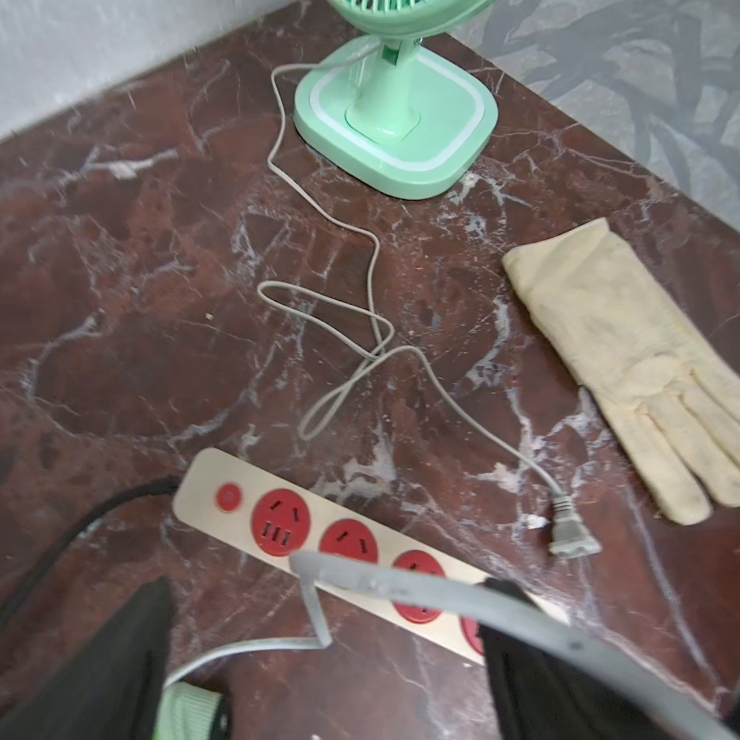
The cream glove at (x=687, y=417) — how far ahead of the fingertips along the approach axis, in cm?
21.6
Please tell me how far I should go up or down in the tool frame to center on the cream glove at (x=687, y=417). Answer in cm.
down: 9.4
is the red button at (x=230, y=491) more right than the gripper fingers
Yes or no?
no
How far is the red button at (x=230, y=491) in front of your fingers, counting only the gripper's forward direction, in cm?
13.7
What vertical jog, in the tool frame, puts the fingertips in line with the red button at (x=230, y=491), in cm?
down: 9.4
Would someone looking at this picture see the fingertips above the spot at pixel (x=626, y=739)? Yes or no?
yes
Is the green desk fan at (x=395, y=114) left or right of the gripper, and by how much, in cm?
right: 6.9
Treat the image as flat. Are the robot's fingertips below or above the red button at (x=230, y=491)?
below
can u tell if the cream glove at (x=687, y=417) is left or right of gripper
right
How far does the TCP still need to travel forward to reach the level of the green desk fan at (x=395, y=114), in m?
0.401
